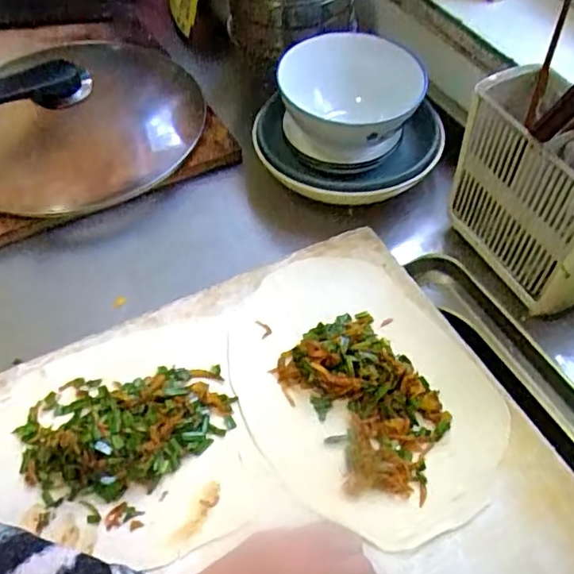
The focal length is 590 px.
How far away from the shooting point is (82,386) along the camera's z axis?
18.88 inches

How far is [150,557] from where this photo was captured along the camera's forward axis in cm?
40.7

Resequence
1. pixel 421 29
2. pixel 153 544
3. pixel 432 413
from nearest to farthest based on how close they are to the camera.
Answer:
1. pixel 153 544
2. pixel 432 413
3. pixel 421 29

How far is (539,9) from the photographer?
639 mm

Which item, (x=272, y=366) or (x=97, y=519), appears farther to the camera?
(x=272, y=366)

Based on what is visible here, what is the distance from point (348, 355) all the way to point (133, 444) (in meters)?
0.176

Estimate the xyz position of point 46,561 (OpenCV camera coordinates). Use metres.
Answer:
(-0.122, 0.139, 0.297)

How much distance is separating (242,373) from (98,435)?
0.121 meters

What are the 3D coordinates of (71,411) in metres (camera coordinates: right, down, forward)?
(-0.170, 0.098, 0.463)

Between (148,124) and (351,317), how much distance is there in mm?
341

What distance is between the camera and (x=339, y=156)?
0.586 m

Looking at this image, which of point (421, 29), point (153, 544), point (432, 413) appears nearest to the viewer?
point (153, 544)

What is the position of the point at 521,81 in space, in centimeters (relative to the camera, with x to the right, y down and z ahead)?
(19.7, -17.3, 49.4)

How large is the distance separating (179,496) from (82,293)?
260 mm

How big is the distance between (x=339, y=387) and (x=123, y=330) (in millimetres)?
193

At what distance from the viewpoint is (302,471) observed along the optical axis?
44.1cm

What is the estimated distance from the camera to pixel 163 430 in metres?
0.442

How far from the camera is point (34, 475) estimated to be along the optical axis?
0.435 meters

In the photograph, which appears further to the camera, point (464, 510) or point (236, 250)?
point (236, 250)

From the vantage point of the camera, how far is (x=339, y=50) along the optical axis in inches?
23.07

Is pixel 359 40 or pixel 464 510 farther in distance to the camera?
pixel 359 40

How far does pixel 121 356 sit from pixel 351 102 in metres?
0.342

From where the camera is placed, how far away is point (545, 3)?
64.5cm
